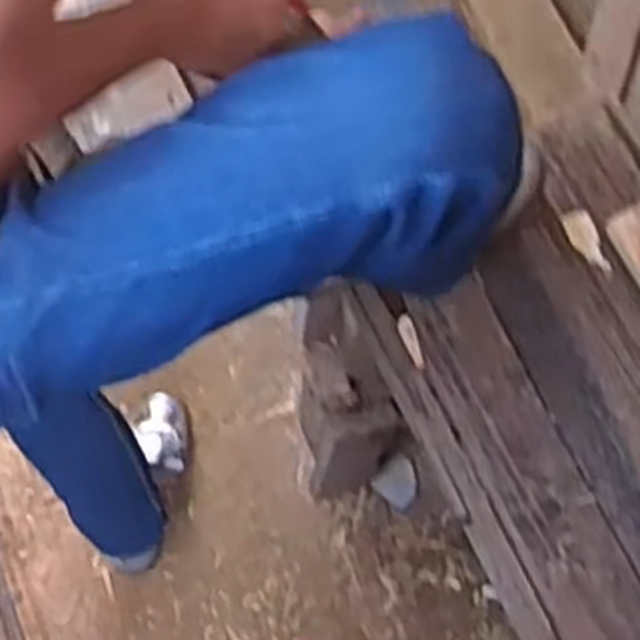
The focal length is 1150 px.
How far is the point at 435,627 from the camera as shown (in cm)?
154.8

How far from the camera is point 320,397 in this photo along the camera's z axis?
4.438 feet

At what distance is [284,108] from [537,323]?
1.702 ft

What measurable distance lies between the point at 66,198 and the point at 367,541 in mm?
1033

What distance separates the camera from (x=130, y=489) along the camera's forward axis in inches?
58.23

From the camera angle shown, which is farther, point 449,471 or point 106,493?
point 106,493

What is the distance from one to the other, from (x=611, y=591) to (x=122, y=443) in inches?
27.45

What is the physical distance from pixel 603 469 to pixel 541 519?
73mm

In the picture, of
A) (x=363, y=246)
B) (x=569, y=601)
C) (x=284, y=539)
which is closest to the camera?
(x=363, y=246)

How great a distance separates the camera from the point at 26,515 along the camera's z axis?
165.5 cm

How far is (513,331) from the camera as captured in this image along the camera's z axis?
105.6 centimetres

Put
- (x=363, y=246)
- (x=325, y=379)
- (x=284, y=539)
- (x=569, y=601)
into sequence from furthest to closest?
1. (x=284, y=539)
2. (x=325, y=379)
3. (x=569, y=601)
4. (x=363, y=246)

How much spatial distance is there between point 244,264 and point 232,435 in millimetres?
1092

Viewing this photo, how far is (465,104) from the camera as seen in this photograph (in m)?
0.584

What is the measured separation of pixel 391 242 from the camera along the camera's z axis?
0.613m

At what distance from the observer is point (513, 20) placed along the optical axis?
1918 mm

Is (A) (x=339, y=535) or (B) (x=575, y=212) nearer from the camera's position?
(B) (x=575, y=212)

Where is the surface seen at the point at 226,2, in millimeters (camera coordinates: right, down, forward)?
(-66, -222, 834)

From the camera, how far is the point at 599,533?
3.218 ft

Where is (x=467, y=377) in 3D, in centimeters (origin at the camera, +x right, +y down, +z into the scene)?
(13.5, 5.3, 104.8)

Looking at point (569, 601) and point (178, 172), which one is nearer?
point (178, 172)

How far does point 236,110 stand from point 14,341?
19.4 centimetres

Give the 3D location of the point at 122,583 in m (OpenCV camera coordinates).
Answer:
(-0.281, 0.374, 1.613)
